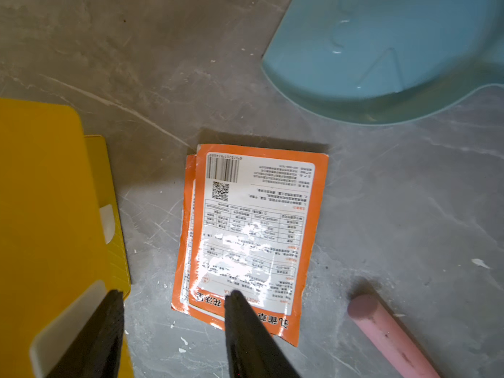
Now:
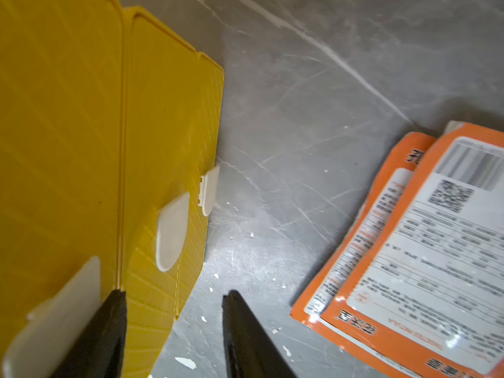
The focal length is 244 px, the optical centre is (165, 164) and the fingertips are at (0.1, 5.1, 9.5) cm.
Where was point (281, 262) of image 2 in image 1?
[158, 267]
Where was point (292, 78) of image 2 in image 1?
[124, 135]
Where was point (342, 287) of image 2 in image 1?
[192, 274]
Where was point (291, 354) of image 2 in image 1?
[187, 342]
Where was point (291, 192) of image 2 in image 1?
[147, 212]
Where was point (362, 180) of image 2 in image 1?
[181, 193]
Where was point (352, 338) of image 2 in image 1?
[212, 314]
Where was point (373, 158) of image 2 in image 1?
[182, 176]
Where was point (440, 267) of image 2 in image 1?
[235, 242]
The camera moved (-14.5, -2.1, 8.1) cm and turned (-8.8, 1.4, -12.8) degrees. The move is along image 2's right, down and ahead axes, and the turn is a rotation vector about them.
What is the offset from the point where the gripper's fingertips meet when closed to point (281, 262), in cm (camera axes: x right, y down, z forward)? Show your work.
In image 1: (158, 267)
Lens distortion: small
Corrected for the turn = (158, 267) rotated by (8.8, -1.4, 12.8) degrees = (135, 221)
Shift in x = 135 - 281 = -146 px
Pixels from centre = 135 - 165 = -30 px
Depth = (focal length * move right - pixels from centre * move ahead) / shift = (244 * (-14.5) - (-30) * 8.1) / (-146) = (-3538 - (-243)) / (-146) = -3295 / (-146) = 22.6 cm
Right of the camera ≈ 10.7 cm
Down from the camera ≈ 8.5 cm
Offset = (right, down, depth) - fingertips = (10.7, 8.5, 22.6) - (0.1, 5.1, 9.5) = (10.6, 3.4, 13.1) cm
If I closed now, would that point be between the fingertips? no
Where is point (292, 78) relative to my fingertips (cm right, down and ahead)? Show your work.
In image 1: (124, 135)
Lens distortion: small
Corrected for the turn = (124, 135) rotated by (8.8, -1.4, 12.8) degrees = (128, 87)
Shift in x = 128 - 292 = -164 px
Pixels from centre = 128 - 165 = -37 px
Depth = (focal length * move right - pixels from centre * move ahead) / shift = (244 * (-14.5) - (-37) * 8.1) / (-164) = (-3538 - (-299.7)) / (-164) = -3238.3 / (-164) = 19.7 cm
Right of the camera ≈ 10.2 cm
Down from the camera ≈ -6.5 cm
Offset = (right, down, depth) - fingertips = (10.2, -6.5, 19.7) - (0.1, 5.1, 9.5) = (10.1, -11.6, 10.2) cm
If I closed now, would that point be between the fingertips? no
